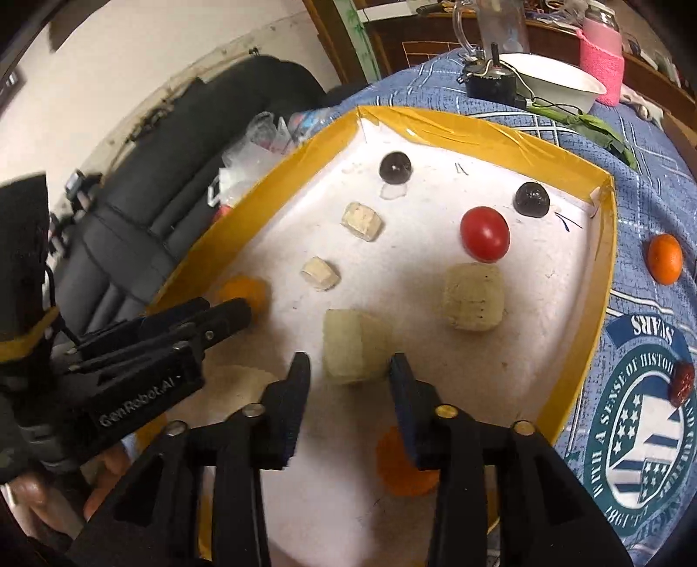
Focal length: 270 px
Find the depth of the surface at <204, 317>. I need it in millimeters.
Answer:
The surface at <204, 317> is at a depth of 123 mm.
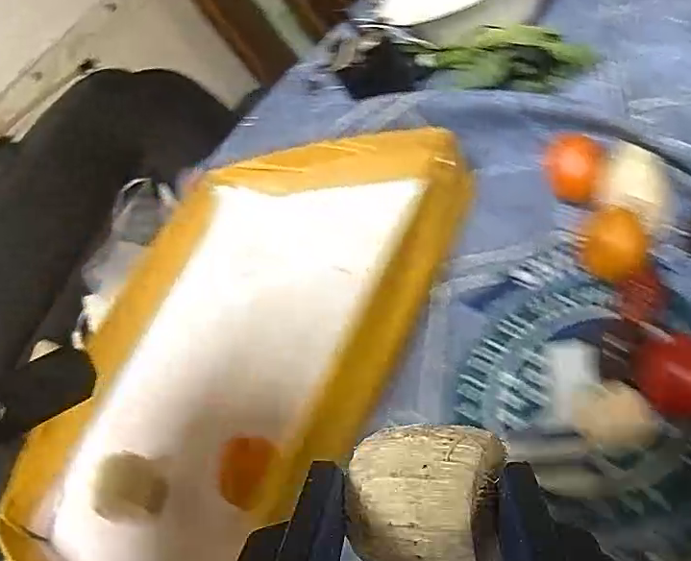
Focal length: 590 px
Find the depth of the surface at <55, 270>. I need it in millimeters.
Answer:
The surface at <55, 270> is at a depth of 1037 mm.
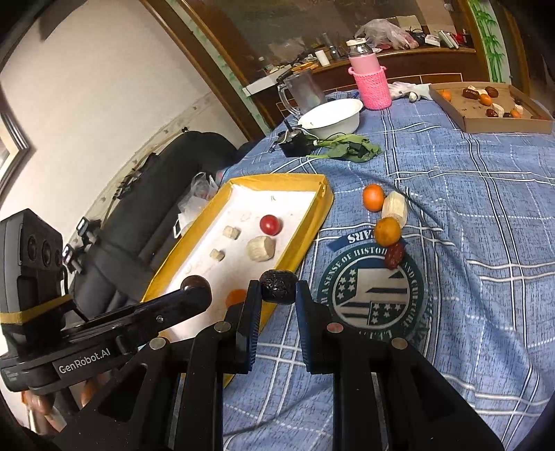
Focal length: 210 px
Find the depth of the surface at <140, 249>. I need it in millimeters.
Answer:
The surface at <140, 249> is at a depth of 892 mm.
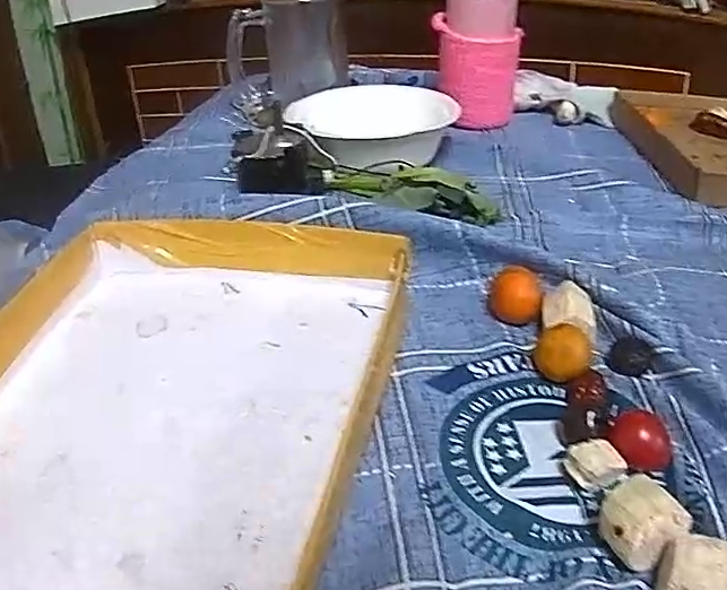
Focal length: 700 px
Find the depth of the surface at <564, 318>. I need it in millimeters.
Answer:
The surface at <564, 318> is at a depth of 381 mm.
